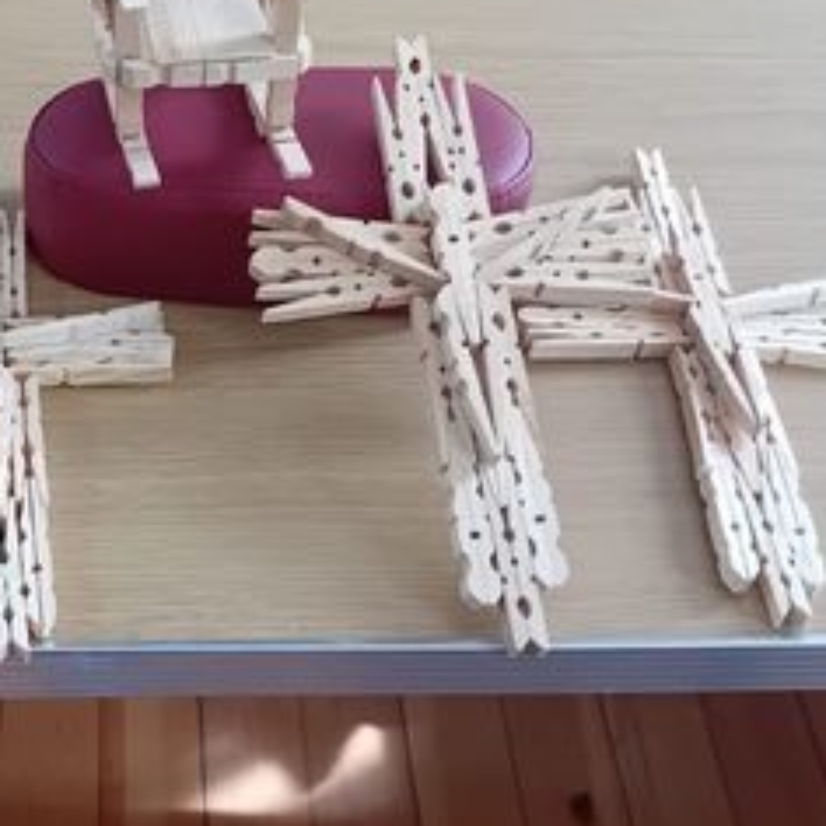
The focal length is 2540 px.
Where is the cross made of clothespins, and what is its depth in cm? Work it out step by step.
Pixel: (463, 320)
Edges: (400, 47), (547, 642)
Span in the image = sqrt((547 - 400)**2 + (642 - 47)**2) = 613 px
Real span ~ 27.0 cm
Depth = focal length * real span / span in the image = 2540 * 27.0 / 613 = 111.9 cm
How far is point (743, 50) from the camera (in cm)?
128.9
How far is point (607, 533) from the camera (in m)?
1.058
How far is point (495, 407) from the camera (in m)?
1.074
